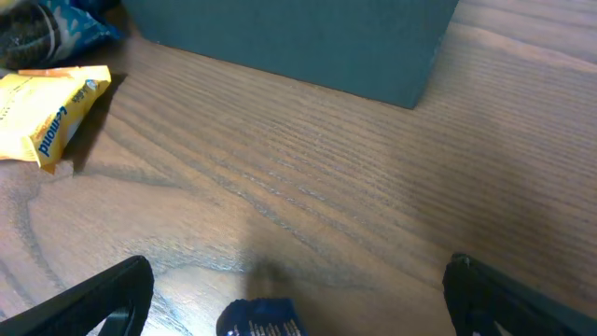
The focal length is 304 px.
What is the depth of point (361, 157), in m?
0.172
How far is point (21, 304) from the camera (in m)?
0.144
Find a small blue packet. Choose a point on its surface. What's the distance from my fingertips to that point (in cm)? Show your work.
Where the fingertips would meet: pixel (295, 278), depth ≈ 9.5 cm
Small blue packet: pixel (266, 320), depth ≈ 11.7 cm
Ahead = object depth - fingertip depth = 11.7 - 9.5 = 2.2 cm
Right of the fingertips ≈ -1.1 cm
Down from the fingertips ≈ 2.5 cm
Total distance = √(ahead² + right² + down²) = √(2.2² + (-1.1)² + 2.5²) = 3.5 cm
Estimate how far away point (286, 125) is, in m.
0.185
